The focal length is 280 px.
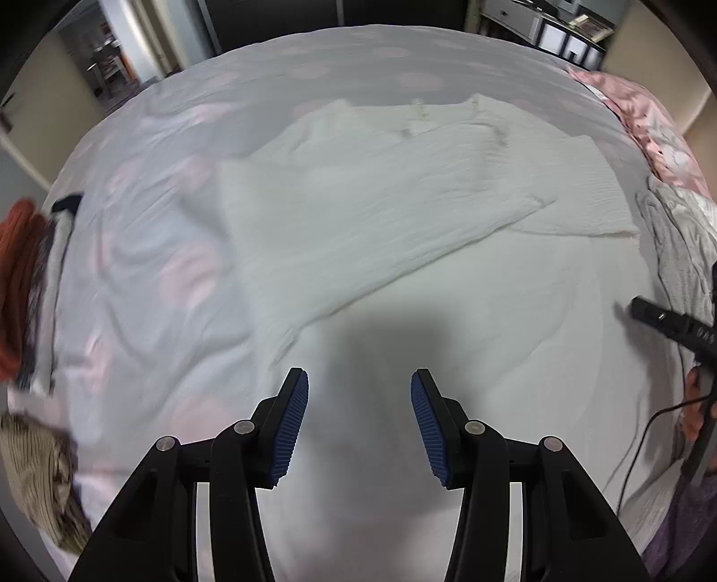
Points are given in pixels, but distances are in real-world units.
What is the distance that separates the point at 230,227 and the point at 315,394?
169 millimetres

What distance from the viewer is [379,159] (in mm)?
249

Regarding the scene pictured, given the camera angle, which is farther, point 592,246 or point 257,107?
point 257,107

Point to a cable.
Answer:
(641, 444)

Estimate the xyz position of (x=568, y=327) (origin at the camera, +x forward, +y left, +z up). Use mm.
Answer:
(193, -186, -21)

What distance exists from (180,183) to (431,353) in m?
0.329

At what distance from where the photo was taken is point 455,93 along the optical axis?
30.2cm

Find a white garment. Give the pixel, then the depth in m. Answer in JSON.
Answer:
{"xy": [380, 187], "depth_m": 0.236}

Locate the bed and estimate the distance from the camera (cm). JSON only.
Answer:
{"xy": [147, 250], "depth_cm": 23.3}

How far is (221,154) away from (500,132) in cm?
34.1

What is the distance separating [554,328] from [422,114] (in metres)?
0.286

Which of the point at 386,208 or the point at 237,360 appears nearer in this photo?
the point at 237,360

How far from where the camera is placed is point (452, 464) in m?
0.065

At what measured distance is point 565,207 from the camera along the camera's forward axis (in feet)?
0.737

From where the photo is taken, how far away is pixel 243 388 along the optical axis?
18.8cm

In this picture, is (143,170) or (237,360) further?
(143,170)

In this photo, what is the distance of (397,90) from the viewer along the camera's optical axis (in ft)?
0.993

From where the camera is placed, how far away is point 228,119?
0.296m

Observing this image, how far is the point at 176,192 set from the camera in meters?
0.255

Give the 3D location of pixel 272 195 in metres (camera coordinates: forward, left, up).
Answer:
(0.242, 0.082, 0.104)
